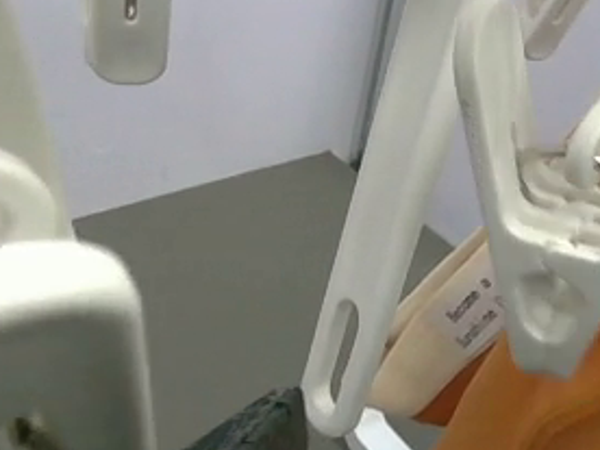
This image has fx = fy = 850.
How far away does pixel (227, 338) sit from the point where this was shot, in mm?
737mm
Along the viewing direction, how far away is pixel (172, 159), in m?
0.896m
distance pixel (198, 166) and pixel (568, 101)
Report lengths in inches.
15.0in
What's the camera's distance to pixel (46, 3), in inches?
29.1in
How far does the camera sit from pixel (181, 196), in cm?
90.2cm
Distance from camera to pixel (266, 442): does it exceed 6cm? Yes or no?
yes
